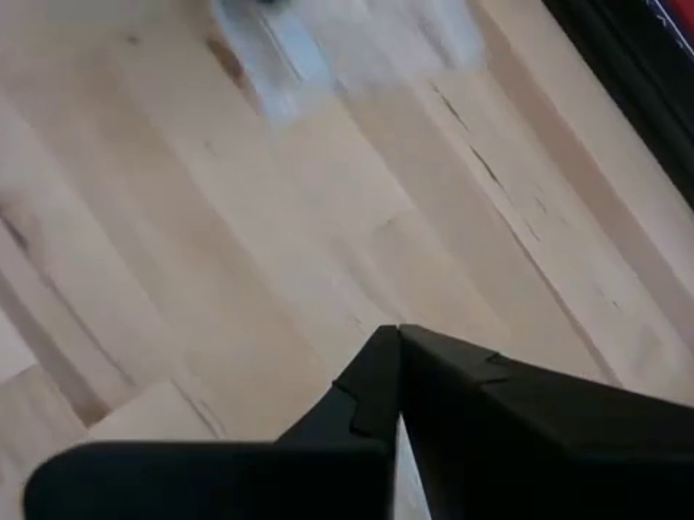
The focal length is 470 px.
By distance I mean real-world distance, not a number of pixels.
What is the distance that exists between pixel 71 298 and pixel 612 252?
28.6 centimetres

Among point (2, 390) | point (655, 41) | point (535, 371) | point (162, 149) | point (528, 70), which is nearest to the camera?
point (535, 371)

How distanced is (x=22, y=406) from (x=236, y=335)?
79 mm

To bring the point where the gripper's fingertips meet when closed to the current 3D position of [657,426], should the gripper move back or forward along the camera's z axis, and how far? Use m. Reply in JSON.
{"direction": "back", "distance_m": 0.060}

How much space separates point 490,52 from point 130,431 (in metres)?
0.284

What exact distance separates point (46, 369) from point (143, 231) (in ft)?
0.207

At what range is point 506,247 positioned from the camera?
256 mm

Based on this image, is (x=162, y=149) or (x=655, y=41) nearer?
(x=162, y=149)

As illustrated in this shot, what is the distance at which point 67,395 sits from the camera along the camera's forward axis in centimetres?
17.3

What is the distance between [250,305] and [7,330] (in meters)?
0.090

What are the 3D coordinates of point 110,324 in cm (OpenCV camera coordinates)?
(-9.3, 2.5, 18.4)

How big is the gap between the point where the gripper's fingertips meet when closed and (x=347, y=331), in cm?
10.7

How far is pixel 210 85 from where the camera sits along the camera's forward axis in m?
0.224

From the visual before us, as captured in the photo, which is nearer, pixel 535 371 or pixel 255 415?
pixel 535 371

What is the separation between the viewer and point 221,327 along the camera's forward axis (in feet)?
0.646

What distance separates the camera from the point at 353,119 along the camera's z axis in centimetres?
24.5

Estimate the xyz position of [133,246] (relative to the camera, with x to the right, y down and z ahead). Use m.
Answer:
(-0.088, -0.006, 0.194)

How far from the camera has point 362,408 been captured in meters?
0.065

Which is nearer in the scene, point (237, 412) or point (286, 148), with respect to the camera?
point (237, 412)

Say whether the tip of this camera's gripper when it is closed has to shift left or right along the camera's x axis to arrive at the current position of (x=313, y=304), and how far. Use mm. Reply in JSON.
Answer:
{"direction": "left", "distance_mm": 27}

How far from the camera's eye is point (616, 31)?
0.308 meters

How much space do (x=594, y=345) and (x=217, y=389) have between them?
202 millimetres

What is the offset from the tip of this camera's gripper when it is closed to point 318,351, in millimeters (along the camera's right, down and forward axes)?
(-24, 21, 98)

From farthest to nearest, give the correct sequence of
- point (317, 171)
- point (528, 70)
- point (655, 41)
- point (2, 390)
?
point (655, 41) > point (528, 70) > point (317, 171) > point (2, 390)

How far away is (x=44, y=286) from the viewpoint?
0.590 feet

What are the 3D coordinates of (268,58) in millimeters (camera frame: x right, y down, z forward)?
(-40, -103, 238)

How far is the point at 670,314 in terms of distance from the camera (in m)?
0.283
